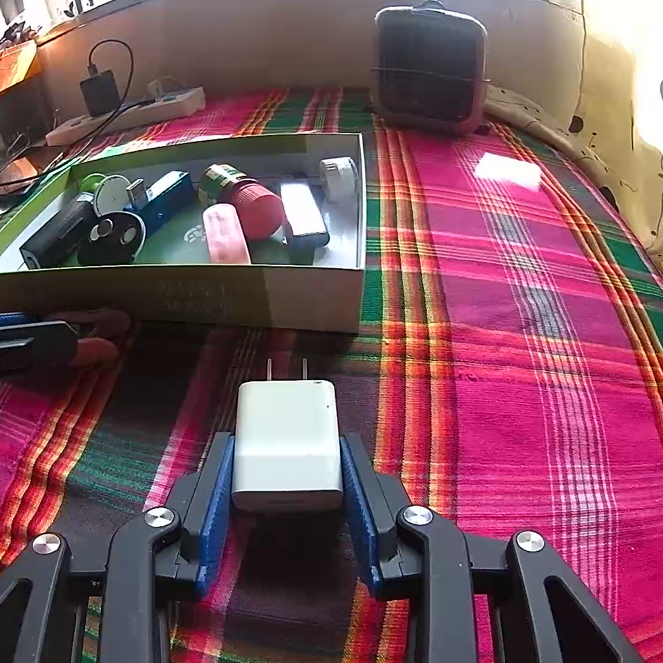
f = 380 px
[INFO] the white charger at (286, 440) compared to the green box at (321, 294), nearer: white charger
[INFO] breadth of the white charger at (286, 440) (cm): 3.2
